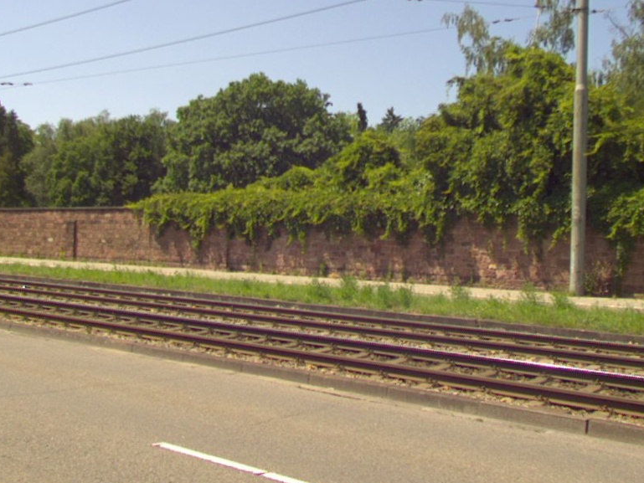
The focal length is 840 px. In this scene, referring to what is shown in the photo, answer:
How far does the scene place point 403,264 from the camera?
23637 millimetres

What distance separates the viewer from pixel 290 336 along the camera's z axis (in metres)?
14.8

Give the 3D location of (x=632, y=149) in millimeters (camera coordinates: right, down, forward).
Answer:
(7249, -2125, 19938)

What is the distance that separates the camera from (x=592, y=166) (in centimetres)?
2051

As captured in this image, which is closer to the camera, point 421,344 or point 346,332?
point 421,344

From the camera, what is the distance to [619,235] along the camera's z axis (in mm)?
19922

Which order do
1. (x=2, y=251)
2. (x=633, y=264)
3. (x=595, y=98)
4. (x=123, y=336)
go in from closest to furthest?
(x=123, y=336), (x=633, y=264), (x=595, y=98), (x=2, y=251)

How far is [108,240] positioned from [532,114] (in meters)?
17.1

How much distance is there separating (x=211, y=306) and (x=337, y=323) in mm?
3707

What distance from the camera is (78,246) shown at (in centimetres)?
3268

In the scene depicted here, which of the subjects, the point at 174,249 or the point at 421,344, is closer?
the point at 421,344

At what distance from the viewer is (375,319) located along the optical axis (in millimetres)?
16691

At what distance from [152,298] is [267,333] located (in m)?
6.50

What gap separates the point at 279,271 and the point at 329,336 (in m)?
12.2

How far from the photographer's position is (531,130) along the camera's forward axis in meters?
21.4

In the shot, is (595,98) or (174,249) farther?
(174,249)

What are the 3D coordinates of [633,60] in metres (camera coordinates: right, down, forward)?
(14.88, -8.47, 40.58)

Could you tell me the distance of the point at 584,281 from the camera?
20195 millimetres

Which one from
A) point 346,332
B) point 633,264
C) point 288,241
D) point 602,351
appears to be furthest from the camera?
point 288,241

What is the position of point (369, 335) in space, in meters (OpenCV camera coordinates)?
(0.85, 1.66, 15.50)

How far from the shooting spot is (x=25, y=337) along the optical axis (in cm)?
1246

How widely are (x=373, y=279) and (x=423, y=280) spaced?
1.60 meters

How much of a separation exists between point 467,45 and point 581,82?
59.8ft
